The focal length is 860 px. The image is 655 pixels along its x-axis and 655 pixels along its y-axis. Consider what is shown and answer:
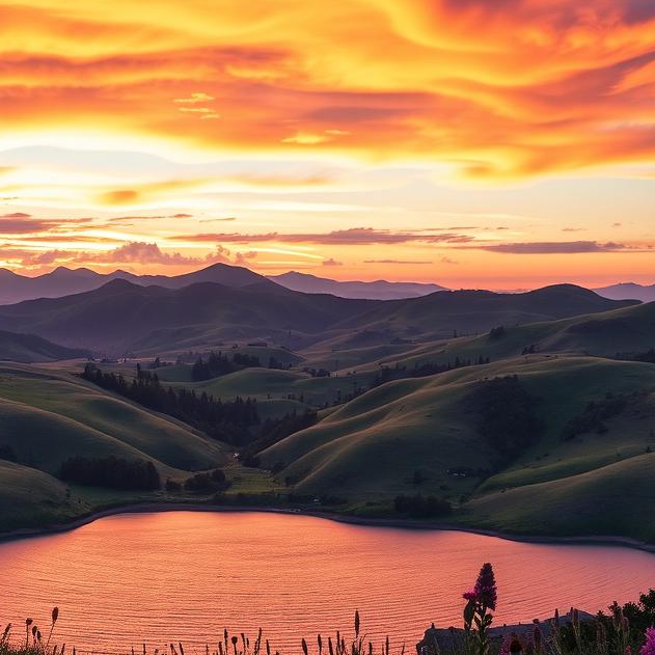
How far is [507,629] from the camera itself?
35.9 meters

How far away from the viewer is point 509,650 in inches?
247

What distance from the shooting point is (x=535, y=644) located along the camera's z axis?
8.27 m

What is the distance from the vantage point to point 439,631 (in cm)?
4395

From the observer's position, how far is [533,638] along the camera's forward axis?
8614 millimetres

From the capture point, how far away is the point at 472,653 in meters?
4.32

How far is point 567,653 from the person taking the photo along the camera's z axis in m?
11.7

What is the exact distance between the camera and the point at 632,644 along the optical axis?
13.9m
